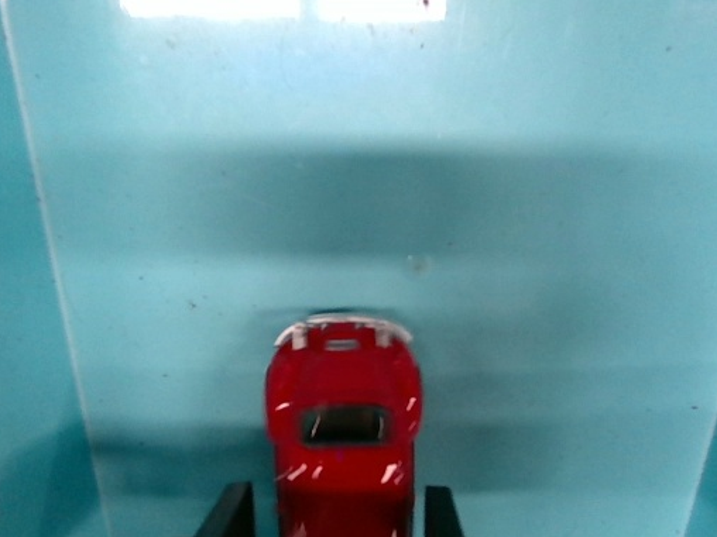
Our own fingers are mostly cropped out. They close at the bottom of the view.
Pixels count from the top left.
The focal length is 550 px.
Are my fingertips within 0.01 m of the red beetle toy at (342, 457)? No
